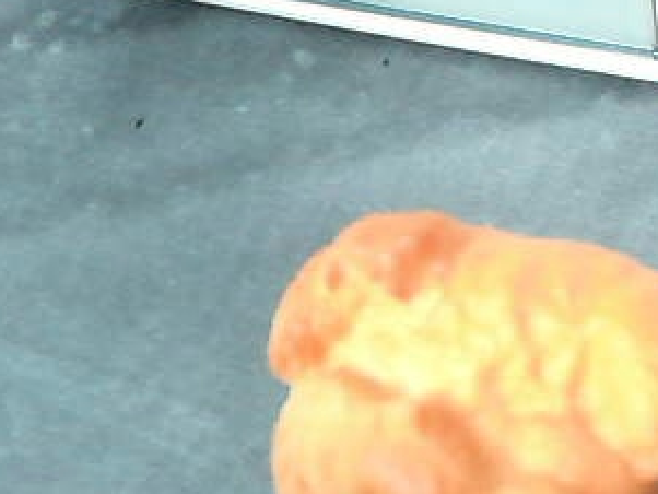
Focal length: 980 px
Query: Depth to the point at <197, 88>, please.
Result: approx. 15.5 in
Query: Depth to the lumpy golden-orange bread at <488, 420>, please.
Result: approx. 4.1 in
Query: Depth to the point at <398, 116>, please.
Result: approx. 14.0 in
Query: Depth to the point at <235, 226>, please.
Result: approx. 14.1 in
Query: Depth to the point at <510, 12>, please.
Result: approx. 12.0 in
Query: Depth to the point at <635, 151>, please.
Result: approx. 12.5 in
